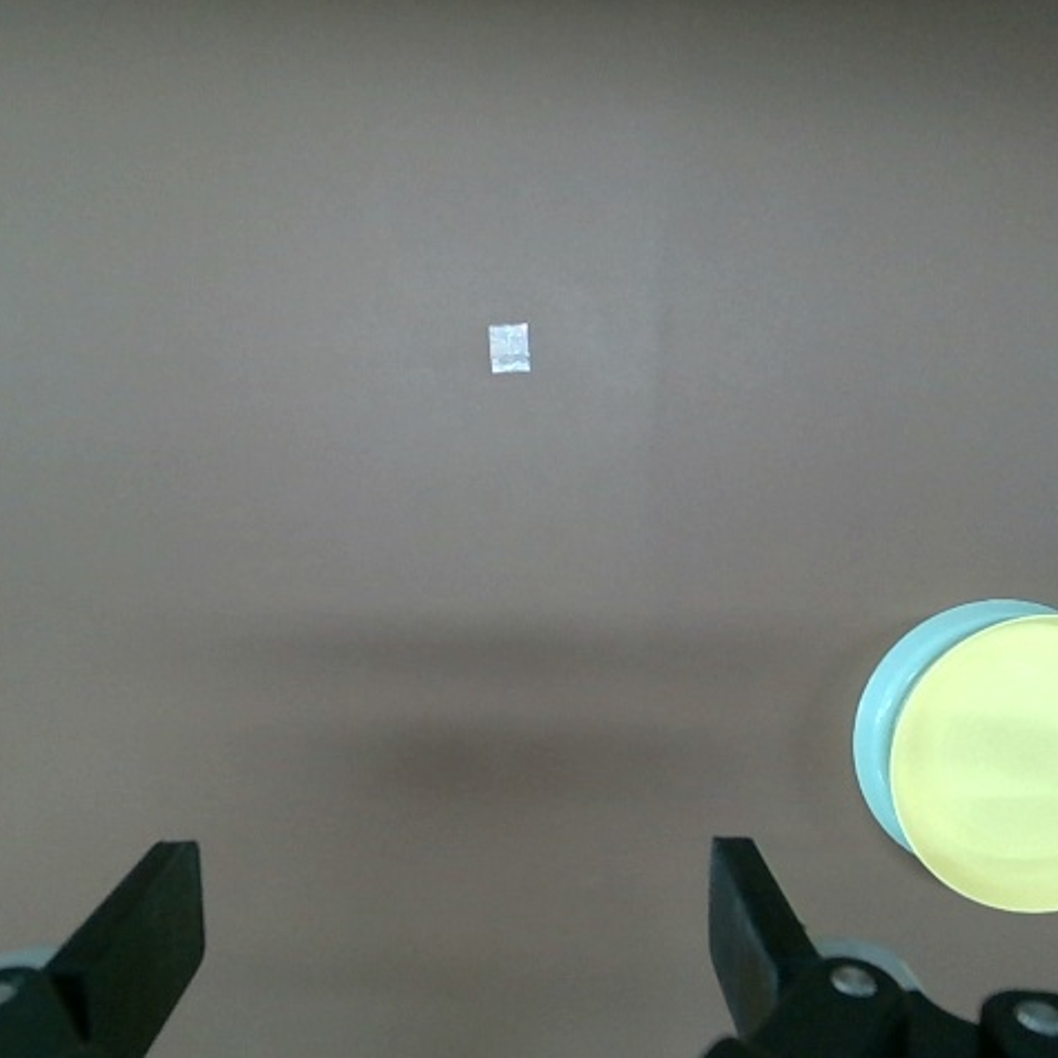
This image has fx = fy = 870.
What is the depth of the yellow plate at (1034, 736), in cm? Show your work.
Actual size ≈ 18.2 cm
Opposite edges: (1043, 615), (1043, 909)
Size in the image = 909 - 615 = 294 px
Depth = focal length · actual size / size in the image = 870 · 18.2 / 294 = 53.9 cm
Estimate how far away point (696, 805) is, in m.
0.558
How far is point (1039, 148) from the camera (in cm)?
52.0
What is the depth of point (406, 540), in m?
0.548
